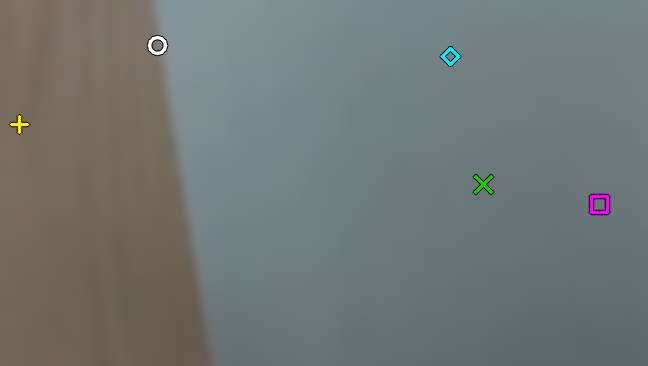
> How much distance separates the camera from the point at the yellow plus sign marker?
12.1cm
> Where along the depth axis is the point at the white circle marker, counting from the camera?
11.6cm
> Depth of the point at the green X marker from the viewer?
6.0cm
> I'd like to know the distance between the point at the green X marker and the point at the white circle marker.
6.9cm
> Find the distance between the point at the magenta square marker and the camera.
5.9cm
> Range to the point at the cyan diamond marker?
6.0cm
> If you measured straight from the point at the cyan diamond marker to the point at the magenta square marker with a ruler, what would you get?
1.7cm
